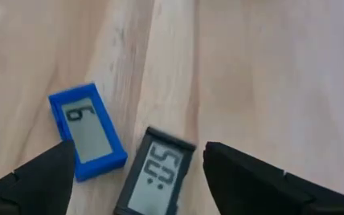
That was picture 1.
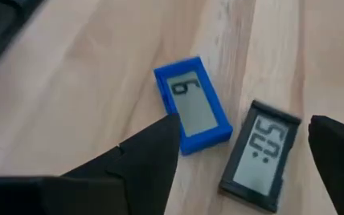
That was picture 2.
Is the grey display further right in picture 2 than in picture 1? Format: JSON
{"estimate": "yes"}
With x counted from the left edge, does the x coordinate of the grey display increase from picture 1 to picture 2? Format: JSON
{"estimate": "yes"}
